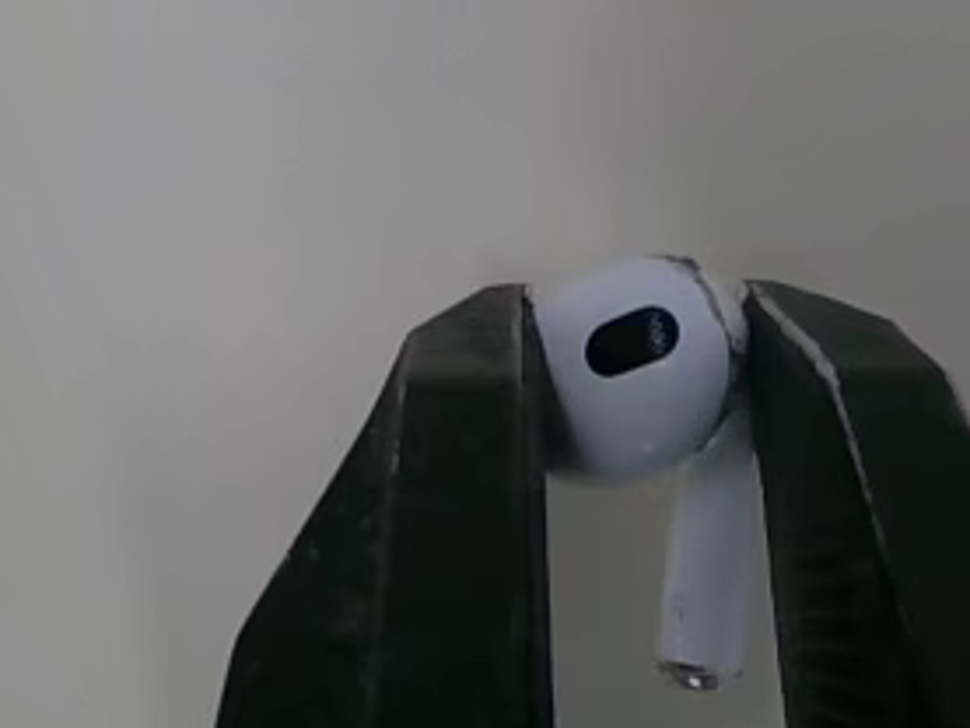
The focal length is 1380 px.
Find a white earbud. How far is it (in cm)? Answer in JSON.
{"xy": [639, 341], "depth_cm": 9.4}
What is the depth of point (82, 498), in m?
0.104
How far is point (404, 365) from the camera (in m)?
0.083
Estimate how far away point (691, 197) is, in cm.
10.3
